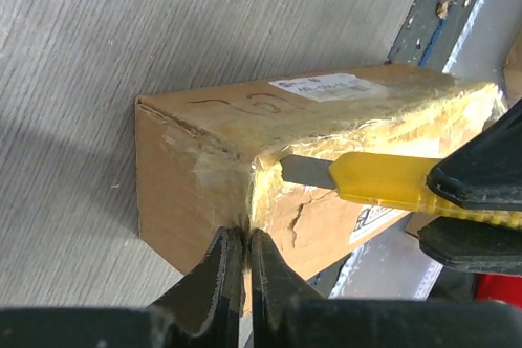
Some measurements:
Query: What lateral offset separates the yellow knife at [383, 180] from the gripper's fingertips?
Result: Right 40 millimetres.
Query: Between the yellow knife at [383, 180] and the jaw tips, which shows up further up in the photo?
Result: The yellow knife at [383, 180].
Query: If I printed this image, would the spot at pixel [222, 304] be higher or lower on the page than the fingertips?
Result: Lower.
